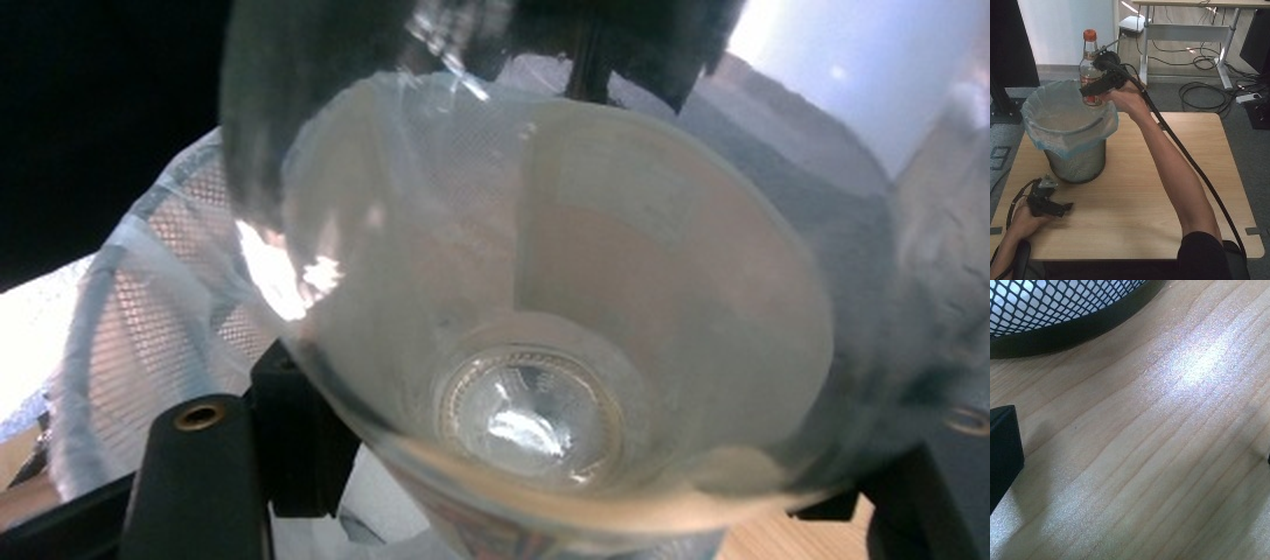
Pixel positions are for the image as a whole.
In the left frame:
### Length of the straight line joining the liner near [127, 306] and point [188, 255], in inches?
Approximately 1.4 in.

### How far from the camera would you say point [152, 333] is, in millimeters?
Approximately 210 mm.

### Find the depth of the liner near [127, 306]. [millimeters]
Approximately 199 mm.

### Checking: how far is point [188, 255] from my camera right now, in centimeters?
Approximately 22.6 cm.

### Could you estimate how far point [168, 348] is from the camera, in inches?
Approximately 8.6 in.

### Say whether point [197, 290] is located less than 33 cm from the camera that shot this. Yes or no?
Yes.

